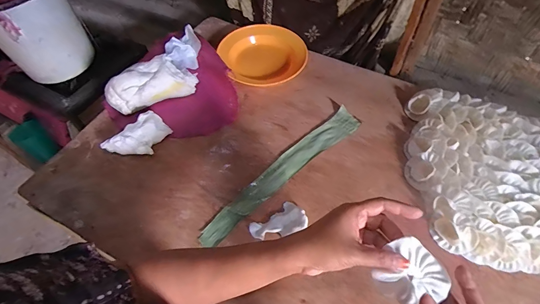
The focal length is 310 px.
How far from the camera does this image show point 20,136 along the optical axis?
2.769 ft

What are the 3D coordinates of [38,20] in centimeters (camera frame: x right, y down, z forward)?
(-54.6, -31.1, 74.0)

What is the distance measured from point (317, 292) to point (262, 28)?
656 millimetres

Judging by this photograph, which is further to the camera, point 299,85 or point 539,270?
point 299,85

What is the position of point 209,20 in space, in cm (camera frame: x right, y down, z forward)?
(-17.7, -38.2, 91.5)

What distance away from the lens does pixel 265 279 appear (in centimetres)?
36.3

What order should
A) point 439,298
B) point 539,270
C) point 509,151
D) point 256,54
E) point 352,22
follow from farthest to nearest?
point 256,54 → point 352,22 → point 509,151 → point 539,270 → point 439,298

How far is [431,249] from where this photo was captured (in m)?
0.54

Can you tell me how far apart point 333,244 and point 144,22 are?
1195 millimetres

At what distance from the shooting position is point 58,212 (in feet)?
1.96

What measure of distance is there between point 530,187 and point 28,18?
109.2 centimetres

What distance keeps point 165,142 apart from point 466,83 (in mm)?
782

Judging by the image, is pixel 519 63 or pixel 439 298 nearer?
pixel 439 298

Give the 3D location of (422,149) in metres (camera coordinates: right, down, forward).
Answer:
(0.300, -0.005, 0.618)

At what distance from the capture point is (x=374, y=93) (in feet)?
2.44

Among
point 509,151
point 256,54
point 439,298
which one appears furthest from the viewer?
point 256,54

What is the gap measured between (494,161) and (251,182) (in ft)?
1.50

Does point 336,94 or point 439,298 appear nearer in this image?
point 439,298

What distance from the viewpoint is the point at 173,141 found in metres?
0.69

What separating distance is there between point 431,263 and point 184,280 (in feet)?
0.91

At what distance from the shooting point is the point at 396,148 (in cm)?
65.6

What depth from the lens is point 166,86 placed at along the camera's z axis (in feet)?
2.27

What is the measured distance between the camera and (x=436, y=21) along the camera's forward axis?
0.80 m
